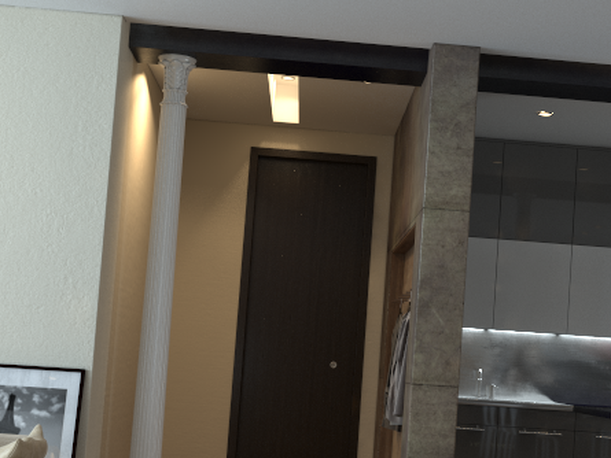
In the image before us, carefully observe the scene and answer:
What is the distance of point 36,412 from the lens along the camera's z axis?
6770 mm

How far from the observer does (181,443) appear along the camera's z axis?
9.69 m

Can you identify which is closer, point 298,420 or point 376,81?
point 376,81

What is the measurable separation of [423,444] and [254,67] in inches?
100

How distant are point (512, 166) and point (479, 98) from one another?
58.2 inches

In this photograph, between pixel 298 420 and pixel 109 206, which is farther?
pixel 298 420

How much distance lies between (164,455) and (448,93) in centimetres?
418

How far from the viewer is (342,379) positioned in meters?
9.84

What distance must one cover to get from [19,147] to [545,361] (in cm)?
486

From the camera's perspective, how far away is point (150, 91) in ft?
27.6

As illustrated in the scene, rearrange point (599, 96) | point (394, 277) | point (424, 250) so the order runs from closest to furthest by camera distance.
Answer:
point (424, 250) < point (599, 96) < point (394, 277)

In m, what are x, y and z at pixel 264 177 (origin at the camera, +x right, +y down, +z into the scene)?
(-0.33, -0.42, 10.02)

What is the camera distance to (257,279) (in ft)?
32.6

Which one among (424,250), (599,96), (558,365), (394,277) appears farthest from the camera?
(558,365)

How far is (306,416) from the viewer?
9806mm

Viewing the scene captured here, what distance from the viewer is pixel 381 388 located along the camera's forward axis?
9346 millimetres

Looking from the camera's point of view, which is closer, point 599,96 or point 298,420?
point 599,96

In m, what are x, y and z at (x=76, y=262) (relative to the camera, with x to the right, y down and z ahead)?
(-1.27, 0.19, 6.92)

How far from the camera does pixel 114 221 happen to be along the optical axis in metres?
7.27

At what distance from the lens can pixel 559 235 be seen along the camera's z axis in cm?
965

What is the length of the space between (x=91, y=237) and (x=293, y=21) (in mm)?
1656

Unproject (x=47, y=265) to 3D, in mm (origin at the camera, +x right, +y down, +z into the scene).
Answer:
(-1430, 206, 6913)

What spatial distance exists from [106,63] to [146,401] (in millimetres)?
1967
